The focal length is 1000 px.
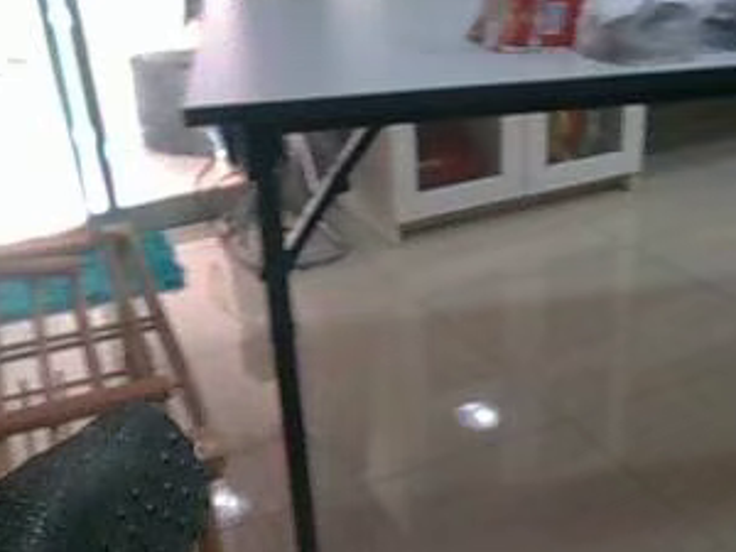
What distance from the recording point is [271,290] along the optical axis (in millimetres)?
858

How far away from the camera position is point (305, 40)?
96.6cm

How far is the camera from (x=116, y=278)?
1.084 metres

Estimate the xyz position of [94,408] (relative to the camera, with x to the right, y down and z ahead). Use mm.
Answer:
(-212, 105, 776)

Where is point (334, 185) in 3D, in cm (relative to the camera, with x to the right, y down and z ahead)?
(-3.0, -8.0, 92.7)

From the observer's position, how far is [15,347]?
0.938 meters

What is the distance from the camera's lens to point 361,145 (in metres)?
0.904

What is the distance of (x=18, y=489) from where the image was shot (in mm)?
80

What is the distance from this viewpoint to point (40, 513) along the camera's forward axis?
0.073 m

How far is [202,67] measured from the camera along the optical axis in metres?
0.890

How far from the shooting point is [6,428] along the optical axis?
76.2 centimetres
